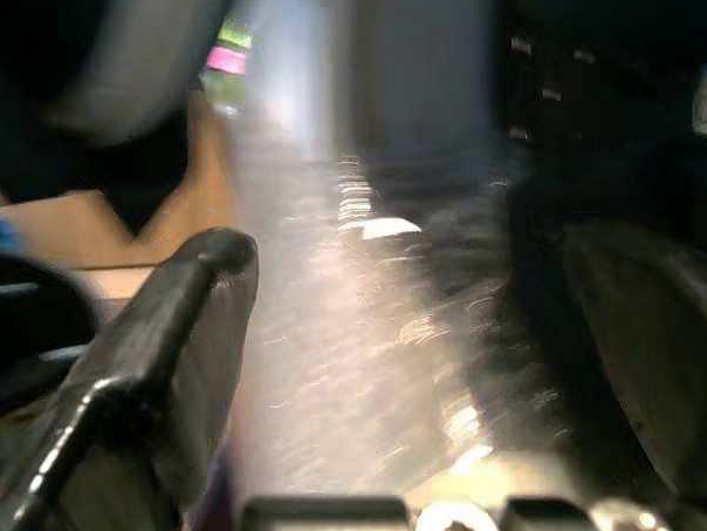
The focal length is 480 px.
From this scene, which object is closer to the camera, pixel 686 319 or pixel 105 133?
pixel 686 319

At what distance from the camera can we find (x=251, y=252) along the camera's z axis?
9.2 cm

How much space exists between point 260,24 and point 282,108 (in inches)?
1.61

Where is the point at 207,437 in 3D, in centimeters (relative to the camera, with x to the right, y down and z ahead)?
(-2.2, 2.5, 7.0)

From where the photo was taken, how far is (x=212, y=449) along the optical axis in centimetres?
7.4

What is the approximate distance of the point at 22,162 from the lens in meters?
0.268

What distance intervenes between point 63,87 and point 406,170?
7.78 inches

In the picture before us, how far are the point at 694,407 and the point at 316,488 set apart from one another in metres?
0.142

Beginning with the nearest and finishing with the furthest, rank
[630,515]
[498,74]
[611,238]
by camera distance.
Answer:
[630,515] → [611,238] → [498,74]

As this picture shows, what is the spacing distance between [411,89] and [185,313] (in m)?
0.187

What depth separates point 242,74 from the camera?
0.829 feet

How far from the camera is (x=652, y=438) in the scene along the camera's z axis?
0.075 meters

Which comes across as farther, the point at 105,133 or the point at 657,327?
the point at 105,133

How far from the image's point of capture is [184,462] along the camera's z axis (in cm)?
6.5

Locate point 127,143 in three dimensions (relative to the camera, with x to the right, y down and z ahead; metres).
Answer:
(-0.139, -0.075, 0.291)

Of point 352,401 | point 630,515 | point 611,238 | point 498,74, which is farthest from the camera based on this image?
point 498,74

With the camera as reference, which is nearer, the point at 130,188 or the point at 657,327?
the point at 657,327

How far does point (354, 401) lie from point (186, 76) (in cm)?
19.1

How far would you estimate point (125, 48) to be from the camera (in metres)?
0.247

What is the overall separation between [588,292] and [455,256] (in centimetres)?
10.3

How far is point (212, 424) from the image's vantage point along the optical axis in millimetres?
72

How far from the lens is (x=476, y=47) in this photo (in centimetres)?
23.4

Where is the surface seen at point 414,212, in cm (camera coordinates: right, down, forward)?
(2.8, -2.3, 21.2)
